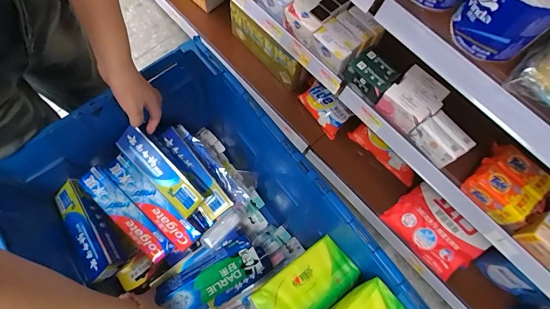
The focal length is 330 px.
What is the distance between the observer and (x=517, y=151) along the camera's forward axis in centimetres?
72.0

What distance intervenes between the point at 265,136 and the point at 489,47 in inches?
13.82

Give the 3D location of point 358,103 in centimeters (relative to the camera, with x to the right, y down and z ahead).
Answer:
(20.1, -12.3, 81.5)

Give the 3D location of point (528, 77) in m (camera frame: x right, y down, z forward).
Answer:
(0.345, -0.105, 0.475)

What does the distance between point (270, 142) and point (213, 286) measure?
0.892 ft

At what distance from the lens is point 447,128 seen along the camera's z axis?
733 mm

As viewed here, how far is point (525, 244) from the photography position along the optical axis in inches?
27.34

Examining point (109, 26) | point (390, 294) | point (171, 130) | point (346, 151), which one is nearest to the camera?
point (109, 26)

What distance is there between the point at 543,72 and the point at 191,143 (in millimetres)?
570

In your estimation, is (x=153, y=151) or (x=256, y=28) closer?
(x=153, y=151)

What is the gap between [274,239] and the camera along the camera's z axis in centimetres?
70.7

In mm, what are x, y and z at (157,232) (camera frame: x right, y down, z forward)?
(-207, 137, 563)

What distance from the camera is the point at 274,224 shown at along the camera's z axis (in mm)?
739

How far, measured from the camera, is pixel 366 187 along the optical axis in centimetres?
110.5

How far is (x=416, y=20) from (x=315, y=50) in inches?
12.09

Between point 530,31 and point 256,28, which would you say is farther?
point 256,28

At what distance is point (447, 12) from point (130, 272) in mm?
716

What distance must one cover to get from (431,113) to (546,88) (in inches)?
10.78

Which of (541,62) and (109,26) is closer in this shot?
(109,26)

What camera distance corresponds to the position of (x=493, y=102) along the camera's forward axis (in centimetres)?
51.7

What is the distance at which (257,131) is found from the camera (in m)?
0.551

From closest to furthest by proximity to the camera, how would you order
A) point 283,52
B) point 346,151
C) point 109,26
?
point 109,26 → point 283,52 → point 346,151

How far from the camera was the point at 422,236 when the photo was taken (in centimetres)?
99.4
